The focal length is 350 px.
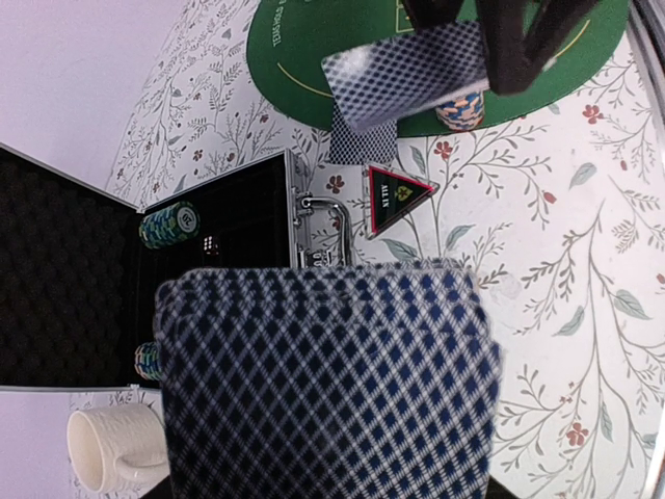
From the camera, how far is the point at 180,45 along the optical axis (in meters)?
0.522

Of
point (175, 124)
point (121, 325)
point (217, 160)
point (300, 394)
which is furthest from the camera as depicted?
point (175, 124)

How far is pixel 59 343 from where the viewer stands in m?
0.249

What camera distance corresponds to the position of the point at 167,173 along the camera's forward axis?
1.383ft

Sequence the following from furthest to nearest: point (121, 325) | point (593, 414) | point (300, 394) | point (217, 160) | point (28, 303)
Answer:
point (217, 160), point (121, 325), point (28, 303), point (593, 414), point (300, 394)

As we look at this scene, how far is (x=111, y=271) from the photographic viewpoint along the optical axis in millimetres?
325

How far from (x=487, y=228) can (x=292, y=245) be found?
0.475 feet

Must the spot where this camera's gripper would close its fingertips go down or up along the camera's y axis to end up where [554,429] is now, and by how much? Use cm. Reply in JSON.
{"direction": "down", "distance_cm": 7.1}

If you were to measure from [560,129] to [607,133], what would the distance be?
4.0cm

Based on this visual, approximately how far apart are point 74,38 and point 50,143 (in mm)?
180

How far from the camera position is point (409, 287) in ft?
0.184

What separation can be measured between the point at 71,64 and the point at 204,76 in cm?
23.8

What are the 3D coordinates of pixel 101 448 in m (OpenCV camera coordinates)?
(-0.215, 0.192, 0.248)

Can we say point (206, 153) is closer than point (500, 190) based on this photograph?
No

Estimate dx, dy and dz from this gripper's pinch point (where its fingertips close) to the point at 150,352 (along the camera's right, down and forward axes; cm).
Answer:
(-17.1, 5.1, 20.4)

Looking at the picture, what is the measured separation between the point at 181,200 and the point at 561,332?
14.20 inches

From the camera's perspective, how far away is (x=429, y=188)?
26.0cm

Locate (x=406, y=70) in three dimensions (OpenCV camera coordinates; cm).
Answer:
(3.0, -6.8, 12.4)

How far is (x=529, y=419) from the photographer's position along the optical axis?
0.191 m

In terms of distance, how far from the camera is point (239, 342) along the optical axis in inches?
2.04

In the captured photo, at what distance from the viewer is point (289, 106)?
0.349m

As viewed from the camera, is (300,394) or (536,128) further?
(536,128)

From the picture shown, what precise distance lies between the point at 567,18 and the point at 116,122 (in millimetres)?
629

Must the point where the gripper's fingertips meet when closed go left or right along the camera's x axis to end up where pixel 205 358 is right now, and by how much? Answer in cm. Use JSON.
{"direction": "left", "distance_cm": 1.9}

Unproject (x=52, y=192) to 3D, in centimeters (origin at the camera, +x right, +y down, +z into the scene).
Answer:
(-26.6, -5.0, 26.6)

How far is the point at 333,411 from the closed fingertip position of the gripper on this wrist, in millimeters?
50

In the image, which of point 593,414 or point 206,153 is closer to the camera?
point 593,414
